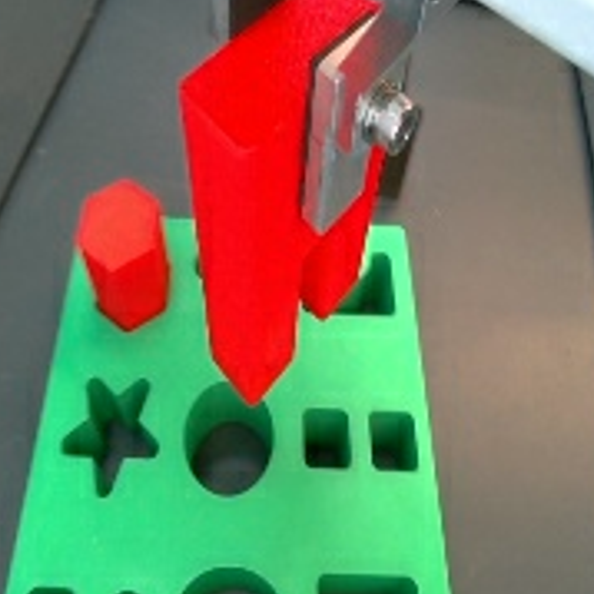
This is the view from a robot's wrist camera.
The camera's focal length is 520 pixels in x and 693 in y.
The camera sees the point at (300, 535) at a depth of 11 inches.
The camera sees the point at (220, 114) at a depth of 5 inches.
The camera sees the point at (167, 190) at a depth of 17 inches.
